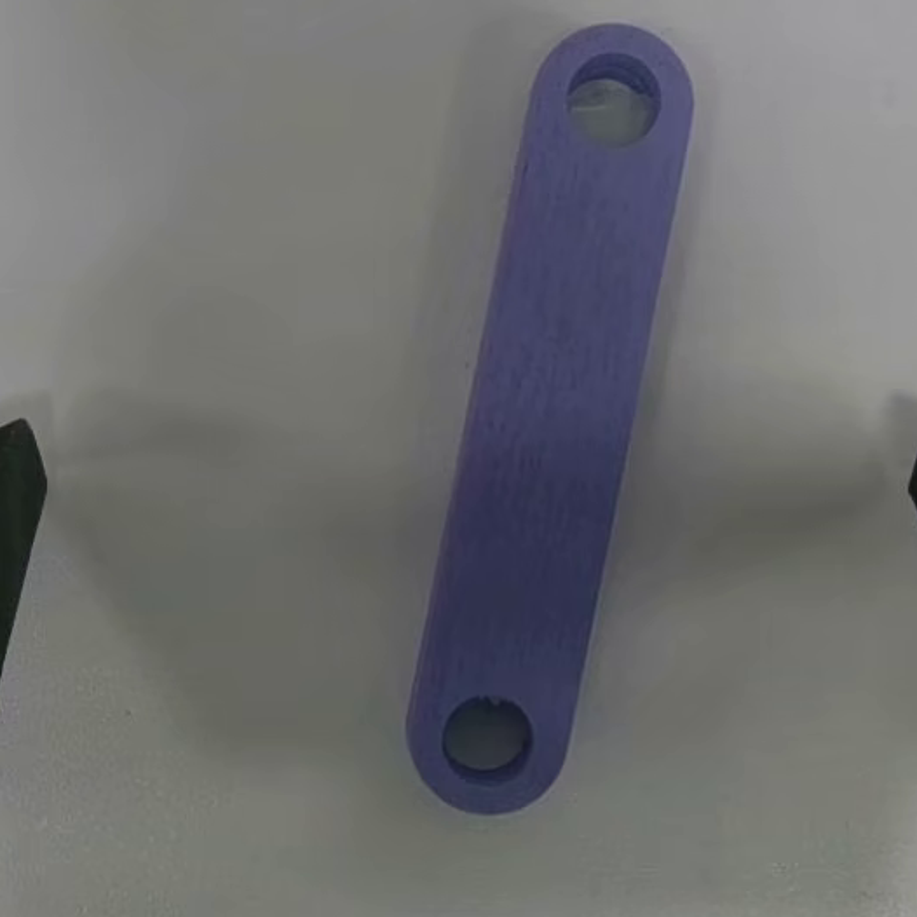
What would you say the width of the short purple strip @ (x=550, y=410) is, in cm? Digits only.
1.8
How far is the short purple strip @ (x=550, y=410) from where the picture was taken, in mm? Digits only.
123
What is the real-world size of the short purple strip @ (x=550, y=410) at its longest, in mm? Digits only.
88
